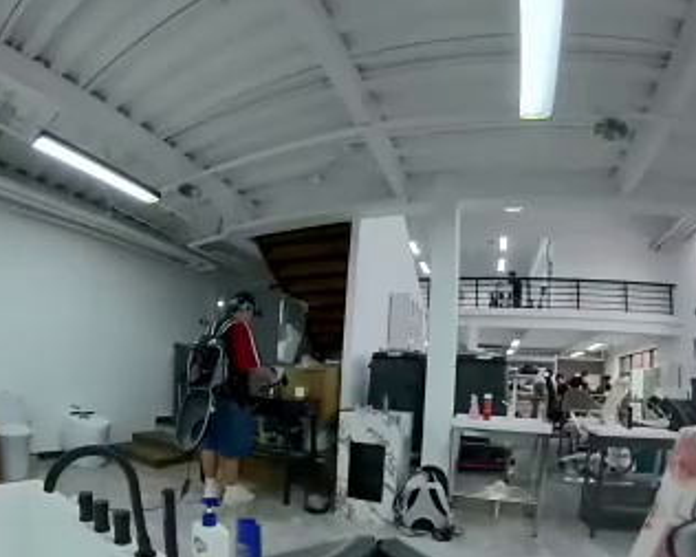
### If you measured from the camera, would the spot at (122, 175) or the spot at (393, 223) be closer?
the spot at (122, 175)

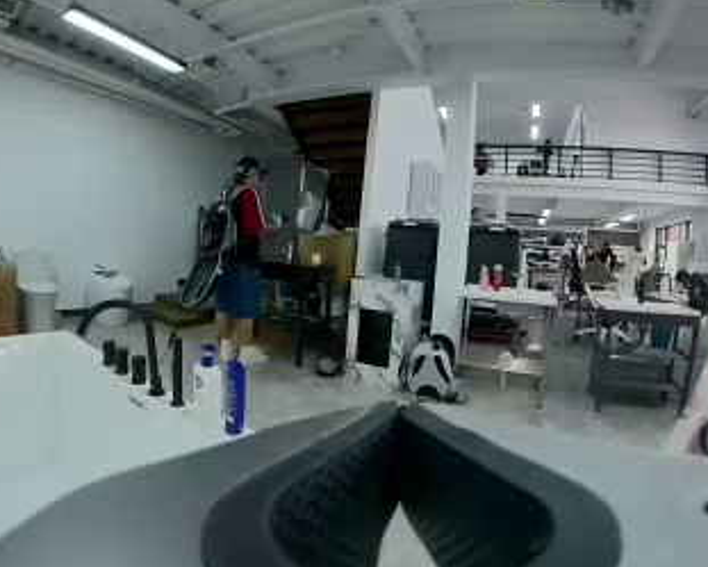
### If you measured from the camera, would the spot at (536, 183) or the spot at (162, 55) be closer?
the spot at (162, 55)

